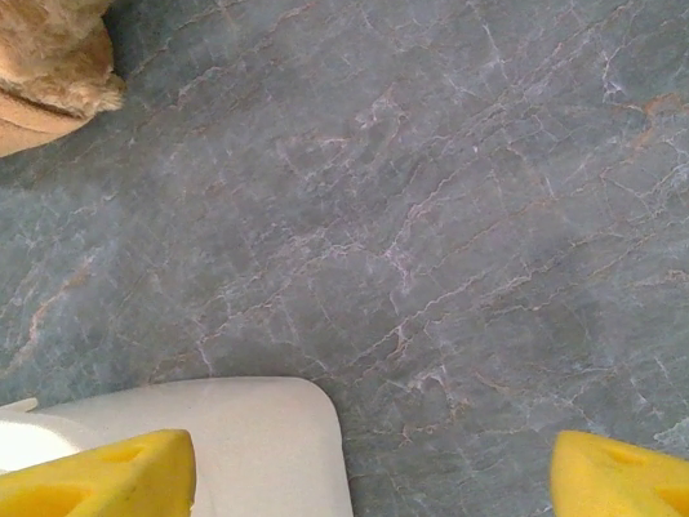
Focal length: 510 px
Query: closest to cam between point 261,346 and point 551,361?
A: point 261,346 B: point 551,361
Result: B
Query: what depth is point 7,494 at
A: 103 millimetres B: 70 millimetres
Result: B
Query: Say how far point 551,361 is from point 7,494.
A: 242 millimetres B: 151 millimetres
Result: A
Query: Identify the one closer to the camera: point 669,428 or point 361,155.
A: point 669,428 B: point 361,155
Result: A
